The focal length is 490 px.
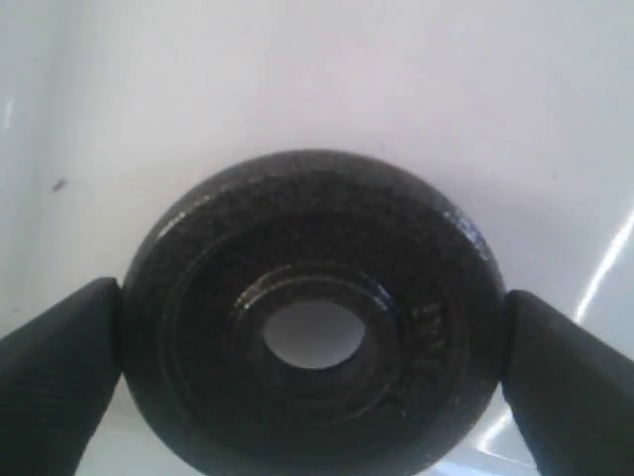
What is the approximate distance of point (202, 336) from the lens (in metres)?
0.101

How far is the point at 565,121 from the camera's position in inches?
5.08

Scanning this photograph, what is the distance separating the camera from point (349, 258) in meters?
0.099

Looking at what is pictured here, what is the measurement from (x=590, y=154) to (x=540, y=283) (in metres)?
0.039

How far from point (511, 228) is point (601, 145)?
32 millimetres

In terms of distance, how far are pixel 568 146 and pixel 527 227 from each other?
0.079 ft

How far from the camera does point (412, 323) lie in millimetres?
102

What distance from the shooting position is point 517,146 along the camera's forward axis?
0.428 feet

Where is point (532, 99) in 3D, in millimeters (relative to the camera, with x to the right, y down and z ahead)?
(56, -31, 126)

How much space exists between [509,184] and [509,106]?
21mm

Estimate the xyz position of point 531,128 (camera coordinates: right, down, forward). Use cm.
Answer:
(5.6, -2.4, 12.9)

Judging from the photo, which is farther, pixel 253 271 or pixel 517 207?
pixel 517 207

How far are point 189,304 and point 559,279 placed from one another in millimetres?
108

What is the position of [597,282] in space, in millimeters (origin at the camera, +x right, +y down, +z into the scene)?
(84, 19, 147)

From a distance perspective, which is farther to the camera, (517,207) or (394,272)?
(517,207)

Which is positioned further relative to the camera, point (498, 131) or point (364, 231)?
point (498, 131)

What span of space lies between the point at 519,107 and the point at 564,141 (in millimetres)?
16

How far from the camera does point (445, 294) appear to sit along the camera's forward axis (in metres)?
0.100

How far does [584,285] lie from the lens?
14.7cm

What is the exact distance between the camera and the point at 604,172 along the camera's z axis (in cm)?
13.5

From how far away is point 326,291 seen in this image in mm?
100
